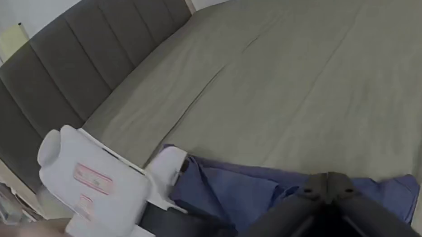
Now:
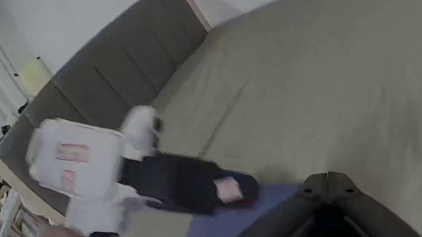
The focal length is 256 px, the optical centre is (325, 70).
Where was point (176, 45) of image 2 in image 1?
[158, 23]
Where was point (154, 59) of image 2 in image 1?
[134, 34]
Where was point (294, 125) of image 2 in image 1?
[271, 109]
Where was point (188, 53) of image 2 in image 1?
[170, 33]
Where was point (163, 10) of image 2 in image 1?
out of view
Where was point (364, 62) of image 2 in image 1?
[348, 55]
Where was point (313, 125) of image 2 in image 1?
[291, 112]
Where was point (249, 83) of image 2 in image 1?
[229, 66]
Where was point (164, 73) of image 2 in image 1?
[143, 50]
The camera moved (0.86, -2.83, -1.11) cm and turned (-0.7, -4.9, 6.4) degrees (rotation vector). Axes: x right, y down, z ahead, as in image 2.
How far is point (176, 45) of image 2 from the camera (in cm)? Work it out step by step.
Match in image 1: (158, 23)
Lens distortion: too large to triangulate
Depth by eye ~ 106.6 cm
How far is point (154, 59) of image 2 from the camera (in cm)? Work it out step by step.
Match in image 1: (134, 34)
Lens distortion: too large to triangulate
Depth by eye ~ 94.0 cm
